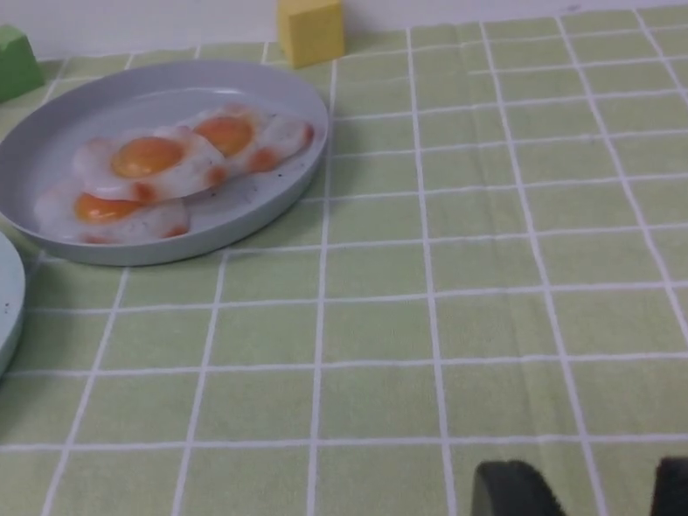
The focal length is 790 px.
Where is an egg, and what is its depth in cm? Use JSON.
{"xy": [149, 167], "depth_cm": 40.8}
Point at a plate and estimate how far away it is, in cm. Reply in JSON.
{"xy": [154, 94], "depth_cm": 49.8}
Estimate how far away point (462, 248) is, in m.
0.362
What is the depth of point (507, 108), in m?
0.443
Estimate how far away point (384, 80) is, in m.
0.484
